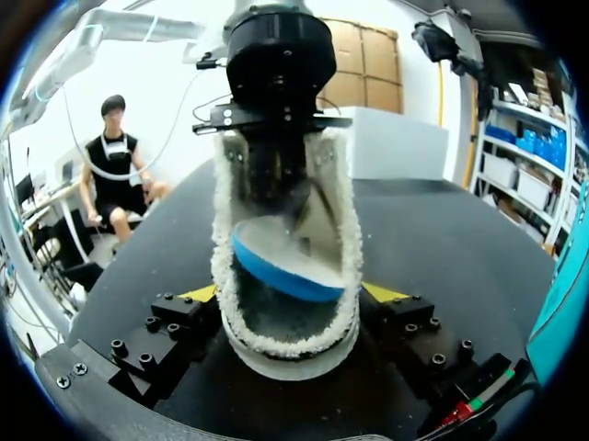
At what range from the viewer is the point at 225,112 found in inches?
5.14

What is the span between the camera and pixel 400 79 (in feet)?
3.884

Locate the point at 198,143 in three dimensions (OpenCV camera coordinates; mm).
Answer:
(-771, -598, 1361)

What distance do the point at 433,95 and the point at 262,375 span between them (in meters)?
1.932

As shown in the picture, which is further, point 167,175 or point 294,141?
point 167,175

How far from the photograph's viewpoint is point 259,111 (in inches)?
5.32

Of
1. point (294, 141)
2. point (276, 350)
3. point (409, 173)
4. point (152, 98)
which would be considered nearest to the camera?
point (276, 350)

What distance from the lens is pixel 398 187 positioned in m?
0.331

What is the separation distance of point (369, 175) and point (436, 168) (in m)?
0.212

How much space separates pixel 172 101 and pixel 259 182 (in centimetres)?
164.7

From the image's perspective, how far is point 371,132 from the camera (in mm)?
327

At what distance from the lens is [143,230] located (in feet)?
0.672

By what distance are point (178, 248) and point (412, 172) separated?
0.465m

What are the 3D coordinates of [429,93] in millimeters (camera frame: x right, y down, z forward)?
(1171, -1078, 1115)

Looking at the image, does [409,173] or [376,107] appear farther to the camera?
[376,107]

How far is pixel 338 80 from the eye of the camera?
1.170 m

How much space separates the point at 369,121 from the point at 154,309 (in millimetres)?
394

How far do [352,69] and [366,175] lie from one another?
4.407 feet

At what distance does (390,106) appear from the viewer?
4.229ft

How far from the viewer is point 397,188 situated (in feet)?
1.075

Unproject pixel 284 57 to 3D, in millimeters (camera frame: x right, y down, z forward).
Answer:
(-5, -92, 83)

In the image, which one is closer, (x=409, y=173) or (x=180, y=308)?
(x=180, y=308)

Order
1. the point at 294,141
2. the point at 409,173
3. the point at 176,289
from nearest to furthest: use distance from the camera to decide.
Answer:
the point at 176,289
the point at 294,141
the point at 409,173
